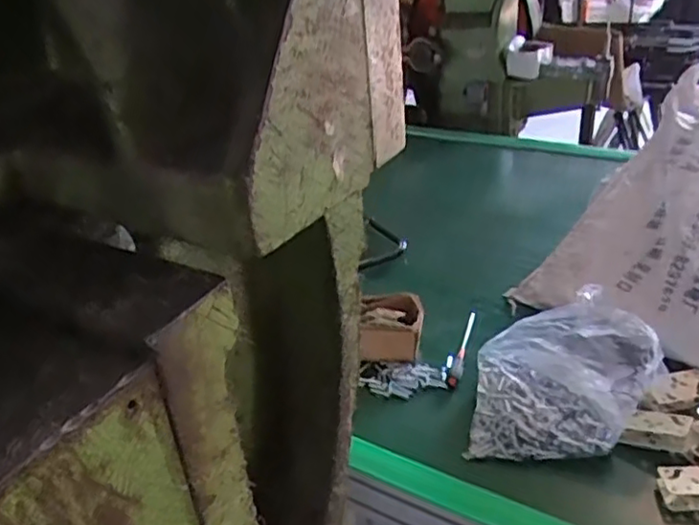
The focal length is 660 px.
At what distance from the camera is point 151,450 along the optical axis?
146 millimetres

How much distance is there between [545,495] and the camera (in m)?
0.806

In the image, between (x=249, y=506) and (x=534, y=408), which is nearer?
(x=249, y=506)

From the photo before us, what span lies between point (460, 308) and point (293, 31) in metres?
0.951

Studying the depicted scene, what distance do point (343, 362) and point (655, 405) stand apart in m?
0.716

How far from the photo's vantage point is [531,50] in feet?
6.597

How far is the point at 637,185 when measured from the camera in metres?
1.054

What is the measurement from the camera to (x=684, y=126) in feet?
3.416

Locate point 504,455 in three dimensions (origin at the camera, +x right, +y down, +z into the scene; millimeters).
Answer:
(181, 225, 772)

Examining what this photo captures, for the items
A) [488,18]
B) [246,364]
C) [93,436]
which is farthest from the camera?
[488,18]

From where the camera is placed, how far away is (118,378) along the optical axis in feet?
0.445

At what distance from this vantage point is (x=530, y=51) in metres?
1.988

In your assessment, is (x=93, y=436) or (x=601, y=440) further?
(x=601, y=440)

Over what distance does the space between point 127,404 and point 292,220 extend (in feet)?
0.200

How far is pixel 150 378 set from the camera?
14.2cm

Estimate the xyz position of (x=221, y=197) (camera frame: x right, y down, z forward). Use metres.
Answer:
(-0.030, -0.015, 0.158)

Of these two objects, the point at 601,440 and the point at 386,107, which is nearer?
the point at 386,107

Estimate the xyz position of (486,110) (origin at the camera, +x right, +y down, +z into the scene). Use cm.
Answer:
(43.3, -47.8, 208.2)

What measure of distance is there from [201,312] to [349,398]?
9.4 centimetres

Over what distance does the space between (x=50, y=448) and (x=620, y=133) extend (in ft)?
8.744

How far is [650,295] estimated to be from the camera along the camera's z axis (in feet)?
3.084

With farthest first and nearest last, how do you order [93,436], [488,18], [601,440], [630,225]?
[488,18], [630,225], [601,440], [93,436]

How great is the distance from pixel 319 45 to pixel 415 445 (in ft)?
2.415
